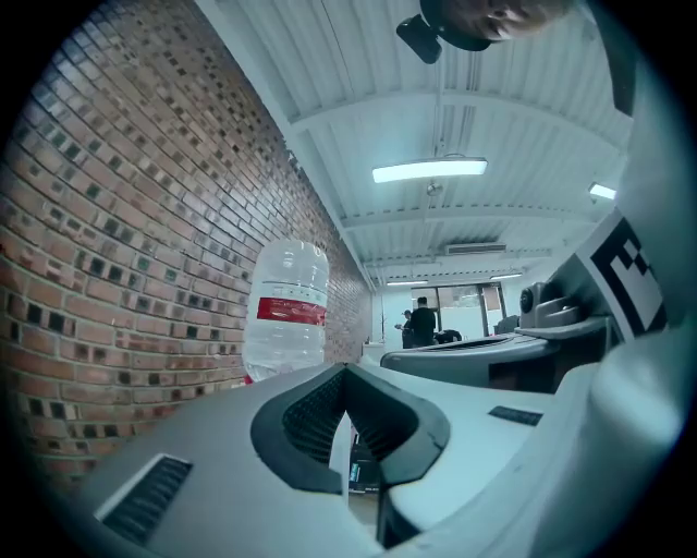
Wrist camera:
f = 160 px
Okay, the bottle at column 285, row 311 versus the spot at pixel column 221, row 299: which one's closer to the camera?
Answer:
The bottle at column 285, row 311
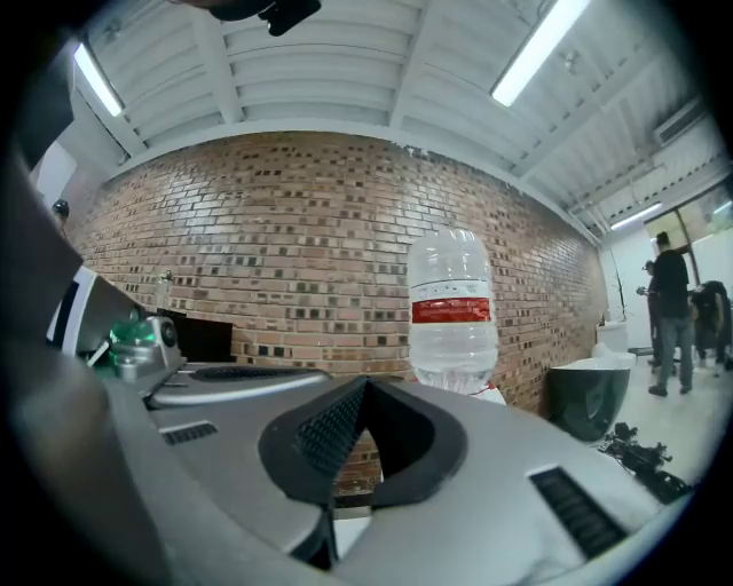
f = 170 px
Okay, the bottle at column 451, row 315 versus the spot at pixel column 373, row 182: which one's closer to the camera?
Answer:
The bottle at column 451, row 315
